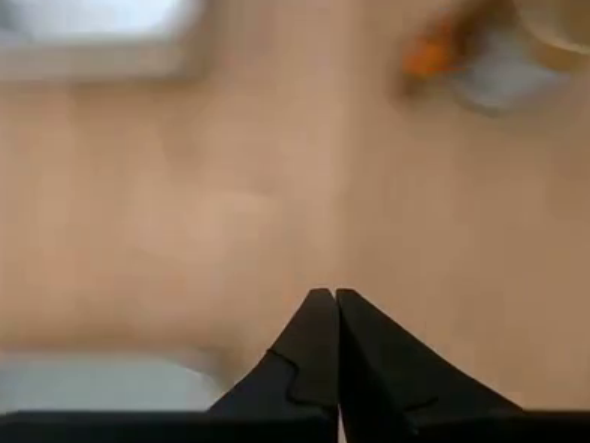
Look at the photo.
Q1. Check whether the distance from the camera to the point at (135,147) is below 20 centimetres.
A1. No

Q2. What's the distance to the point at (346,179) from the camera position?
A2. 33.2 centimetres

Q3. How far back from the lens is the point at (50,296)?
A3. 31.9 centimetres

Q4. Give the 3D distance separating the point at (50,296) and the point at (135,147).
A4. 11.4 centimetres

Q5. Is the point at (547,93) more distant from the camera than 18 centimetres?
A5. Yes

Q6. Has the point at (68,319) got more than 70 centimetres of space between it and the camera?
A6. No

